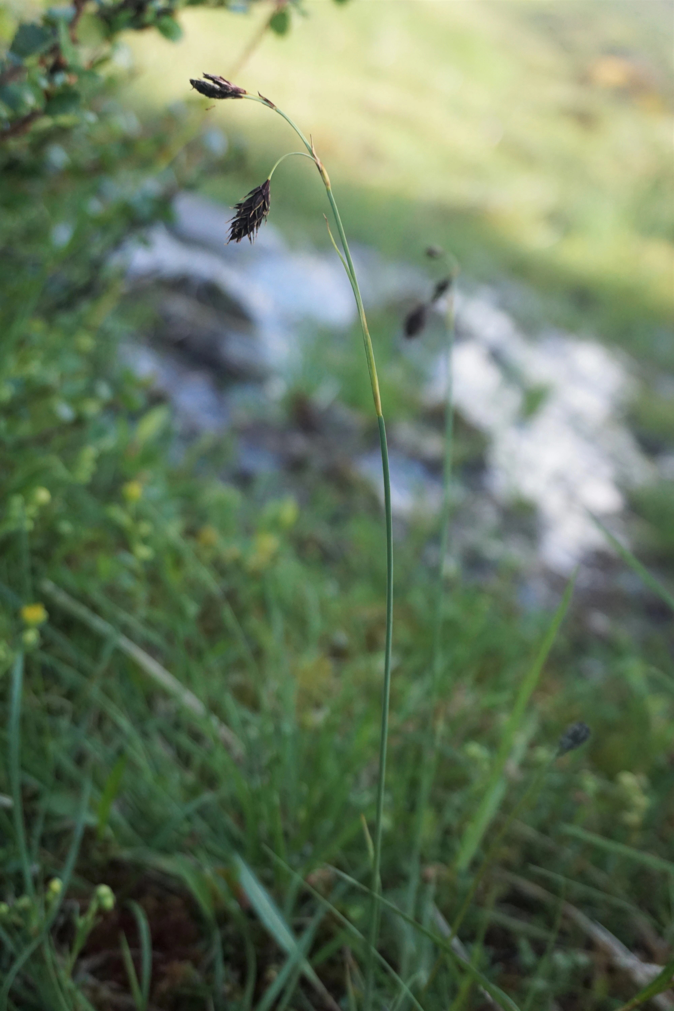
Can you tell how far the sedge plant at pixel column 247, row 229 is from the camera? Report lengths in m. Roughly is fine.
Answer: 0.21 m
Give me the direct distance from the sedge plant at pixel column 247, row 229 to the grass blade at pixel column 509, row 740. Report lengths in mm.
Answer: 186 mm
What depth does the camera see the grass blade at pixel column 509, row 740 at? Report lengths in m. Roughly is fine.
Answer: 0.31 m
